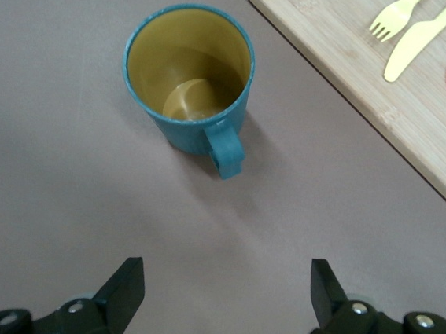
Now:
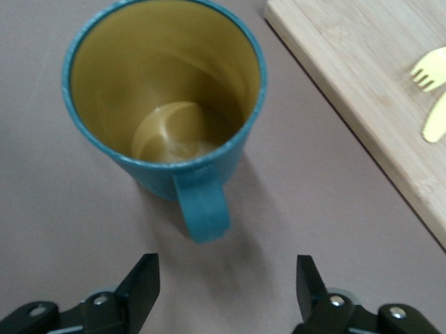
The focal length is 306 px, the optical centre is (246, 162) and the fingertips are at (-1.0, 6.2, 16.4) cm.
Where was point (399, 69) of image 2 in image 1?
[362, 25]
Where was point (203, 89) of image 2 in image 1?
[209, 68]
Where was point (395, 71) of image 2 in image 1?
[358, 28]
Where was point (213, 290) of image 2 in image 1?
[241, 213]
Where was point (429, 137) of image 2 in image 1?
[389, 78]
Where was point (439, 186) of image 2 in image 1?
[399, 115]
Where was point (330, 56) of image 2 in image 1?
[304, 24]
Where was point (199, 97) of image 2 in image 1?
[207, 74]
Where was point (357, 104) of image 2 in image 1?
[330, 60]
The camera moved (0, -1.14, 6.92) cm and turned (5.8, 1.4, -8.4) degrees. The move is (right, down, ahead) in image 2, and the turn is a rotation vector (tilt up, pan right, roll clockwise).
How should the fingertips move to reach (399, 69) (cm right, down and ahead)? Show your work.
Same point in image 1: (362, 25)
Lens distortion: small
Without the rotation = (362, 25) rotated by (-5.8, -1.4, 8.4) degrees = (365, 78)
Shift in x = 365 - 399 = -34 px
Pixels from centre = 365 - 246 = 119 px
Depth = (focal length · move right - pixels from centre · move ahead) / shift = (306 · 0 - 119 · 6.92) / (-34) = (0 - 823.48) / (-34) = -823.48 / (-34) = 24.2 cm
Right of the camera ≈ 12.3 cm
Down from the camera ≈ -7.5 cm
From the fingertips = (right, down, depth) - fingertips = (12.3, -7.5, 24.2) - (-1.0, 6.2, 16.4) = (13.3, -13.7, 7.8) cm
If I closed now, would that point be between the fingertips? no
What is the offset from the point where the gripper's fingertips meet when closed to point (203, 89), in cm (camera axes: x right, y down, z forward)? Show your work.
Same point in image 1: (209, 68)
Lens distortion: small
Without the rotation = (209, 68) rotated by (-5.8, -1.4, 8.4) degrees = (214, 96)
Shift in x = 214 - 203 = 11 px
Pixels from centre = 214 - 246 = -32 px
Depth = (focal length · move right - pixels from centre · move ahead) / shift = (306 · 0 - (-32) · 6.92) / 11 = (0 - (-221.44)) / 11 = 221.44 / 11 = 20.1 cm
Right of the camera = (x - centre x) · depth / focal length = (203 - 246) · 20.1 / 306 = -2.8 cm
Down from the camera = (y - centre y) · depth / focal length = (89 - 162) · 20.1 / 306 = -4.8 cm
From the fingertips = (right, down, depth) - fingertips = (-2.8, -4.8, 20.1) - (-1.0, 6.2, 16.4) = (-1.8, -11.0, 3.7) cm
If I closed now, would that point be between the fingertips? no
